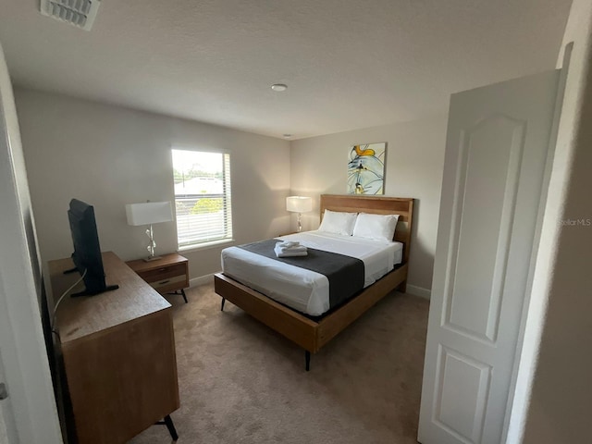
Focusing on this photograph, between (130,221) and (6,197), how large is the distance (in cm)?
213

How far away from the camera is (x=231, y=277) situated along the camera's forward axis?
2812 mm

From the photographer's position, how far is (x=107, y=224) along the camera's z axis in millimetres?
2779

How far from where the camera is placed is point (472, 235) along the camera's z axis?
3.81 ft

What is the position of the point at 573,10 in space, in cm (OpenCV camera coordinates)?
(116, -88, 101)

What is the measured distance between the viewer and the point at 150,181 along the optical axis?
3041 mm

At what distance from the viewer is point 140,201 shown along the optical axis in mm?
2992

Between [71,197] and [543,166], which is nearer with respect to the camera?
[543,166]

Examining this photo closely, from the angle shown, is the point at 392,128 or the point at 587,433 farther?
the point at 392,128

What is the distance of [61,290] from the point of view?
1688mm

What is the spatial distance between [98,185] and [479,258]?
3.47 m

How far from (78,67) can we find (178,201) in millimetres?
1801

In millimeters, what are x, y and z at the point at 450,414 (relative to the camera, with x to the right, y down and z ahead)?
(839, 1051, 1312)

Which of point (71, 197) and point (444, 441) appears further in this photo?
point (71, 197)

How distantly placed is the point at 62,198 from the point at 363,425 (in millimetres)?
3364

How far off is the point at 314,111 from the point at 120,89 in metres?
1.92

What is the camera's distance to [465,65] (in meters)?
1.68

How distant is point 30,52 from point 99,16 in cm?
82

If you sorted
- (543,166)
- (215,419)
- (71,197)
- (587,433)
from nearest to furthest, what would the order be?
(587,433)
(543,166)
(215,419)
(71,197)

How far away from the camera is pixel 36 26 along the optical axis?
130cm

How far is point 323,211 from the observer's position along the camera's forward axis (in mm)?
4289

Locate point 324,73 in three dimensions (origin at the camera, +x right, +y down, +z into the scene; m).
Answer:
(0.22, -1.14, 1.85)

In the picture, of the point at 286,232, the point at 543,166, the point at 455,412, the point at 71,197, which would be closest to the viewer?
the point at 543,166
